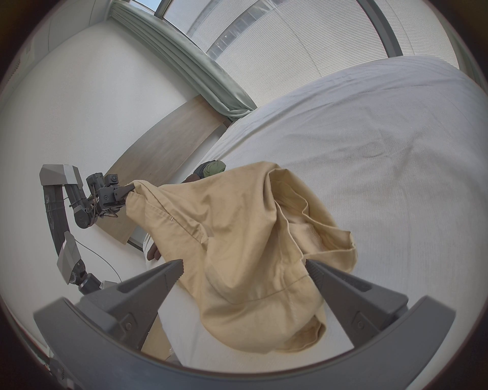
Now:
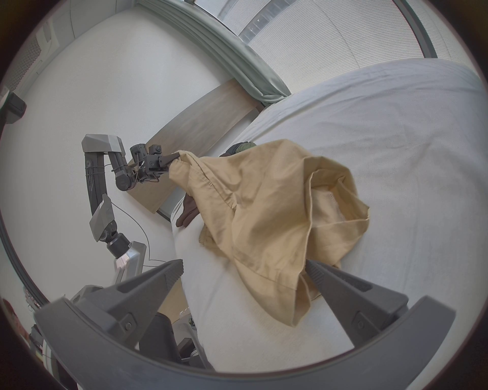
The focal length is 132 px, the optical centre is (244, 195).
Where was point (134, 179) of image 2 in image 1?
[93, 214]
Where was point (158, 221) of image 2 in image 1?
[131, 252]
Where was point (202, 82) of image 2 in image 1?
[168, 100]
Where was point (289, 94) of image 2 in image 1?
[255, 107]
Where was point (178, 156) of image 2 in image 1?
[133, 188]
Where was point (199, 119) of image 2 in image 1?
[165, 139]
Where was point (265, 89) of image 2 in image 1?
[231, 104]
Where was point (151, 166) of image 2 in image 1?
[106, 201]
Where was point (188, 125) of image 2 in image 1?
[154, 145]
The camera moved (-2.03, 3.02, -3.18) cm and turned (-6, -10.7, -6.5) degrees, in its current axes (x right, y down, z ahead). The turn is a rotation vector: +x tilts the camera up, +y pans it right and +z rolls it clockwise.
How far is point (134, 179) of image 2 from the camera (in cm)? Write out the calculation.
Match in image 1: (93, 214)
Lens distortion: too large to triangulate
Estimated depth ≈ 35.0 cm
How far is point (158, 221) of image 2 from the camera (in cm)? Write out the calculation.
Match in image 1: (131, 252)
Lens distortion: too large to triangulate
Estimated depth ≈ 96.0 cm
